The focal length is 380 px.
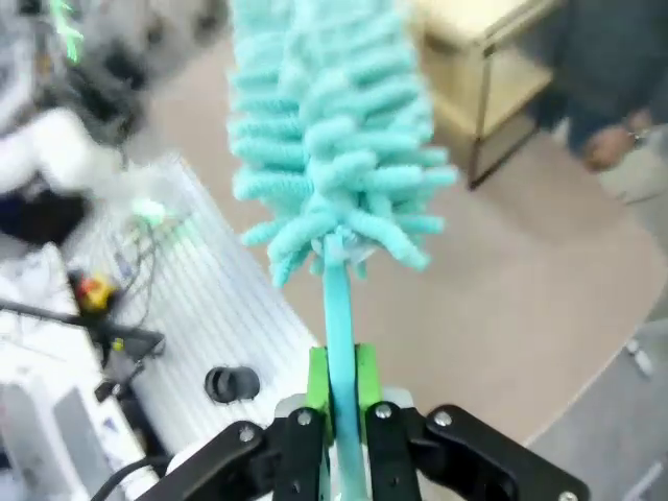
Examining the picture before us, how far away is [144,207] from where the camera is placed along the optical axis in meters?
0.896

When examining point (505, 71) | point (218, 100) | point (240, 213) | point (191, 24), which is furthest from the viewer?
point (191, 24)

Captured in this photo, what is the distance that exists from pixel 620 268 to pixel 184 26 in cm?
270.6

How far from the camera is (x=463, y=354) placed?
1.859ft

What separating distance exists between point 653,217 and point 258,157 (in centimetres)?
188.7

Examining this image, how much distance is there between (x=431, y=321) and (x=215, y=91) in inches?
29.63

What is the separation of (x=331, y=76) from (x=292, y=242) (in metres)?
0.054

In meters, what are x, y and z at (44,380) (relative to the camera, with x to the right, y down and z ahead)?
(-0.815, 0.343, 0.794)

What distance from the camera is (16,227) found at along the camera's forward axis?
63.88 inches

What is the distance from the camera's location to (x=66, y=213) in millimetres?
1906

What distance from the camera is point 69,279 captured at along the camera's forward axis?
949 mm

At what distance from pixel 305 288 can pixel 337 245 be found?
0.548 m

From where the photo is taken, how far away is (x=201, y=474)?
0.261 feet

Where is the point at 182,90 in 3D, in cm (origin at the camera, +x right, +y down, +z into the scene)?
(-41.7, -46.1, 90.5)

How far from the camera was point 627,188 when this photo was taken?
1.350 m

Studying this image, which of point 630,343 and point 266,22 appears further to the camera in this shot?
point 630,343

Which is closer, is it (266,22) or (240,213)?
(266,22)

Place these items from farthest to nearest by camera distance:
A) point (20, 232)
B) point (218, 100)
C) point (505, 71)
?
1. point (20, 232)
2. point (218, 100)
3. point (505, 71)

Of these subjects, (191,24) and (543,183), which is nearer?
(543,183)

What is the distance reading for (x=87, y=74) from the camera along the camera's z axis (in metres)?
1.736

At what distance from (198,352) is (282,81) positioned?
833 millimetres

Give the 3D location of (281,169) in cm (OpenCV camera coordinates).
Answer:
(-1.8, -3.0, 12.5)

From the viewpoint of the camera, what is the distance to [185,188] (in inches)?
38.66
